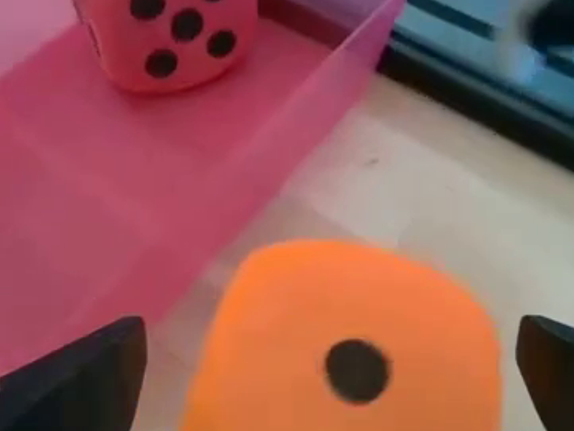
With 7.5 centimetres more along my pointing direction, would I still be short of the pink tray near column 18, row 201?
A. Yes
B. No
A. Yes

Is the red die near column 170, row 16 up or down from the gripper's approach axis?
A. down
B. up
B. up

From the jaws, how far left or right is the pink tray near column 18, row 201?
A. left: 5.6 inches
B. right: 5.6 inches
A. left: 5.6 inches

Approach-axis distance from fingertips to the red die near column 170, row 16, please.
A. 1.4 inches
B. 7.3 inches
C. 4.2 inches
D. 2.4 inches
B. 7.3 inches

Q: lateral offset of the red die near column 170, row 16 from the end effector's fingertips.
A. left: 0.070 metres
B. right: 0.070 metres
A. left: 0.070 metres

